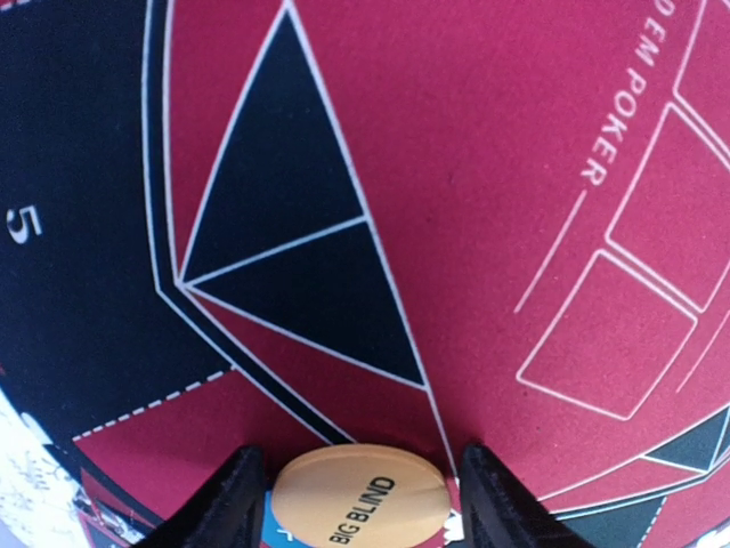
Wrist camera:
### Which of these two is further from the camera: the spot at (286, 148), the spot at (437, 438)?
the spot at (437, 438)

### i need the depth for the spot at (56, 410)
Report lengths in cm.
9.4 cm

### Guess how far the spot at (599, 359) is from the lens. Report lengths in cm.
8.1 cm

### From this vantage point, how far off is the spot at (46, 425) (cm)?
9.7 cm

### what is distance between the spot at (286, 148) and the spot at (492, 267)
Report lengths in cm.
4.5 cm

### Distance of the spot at (249, 275) from the lens (cm)?
7.5 cm

### How much distance separates the camera from the spot at (492, 267) (cm)?
7.4 cm

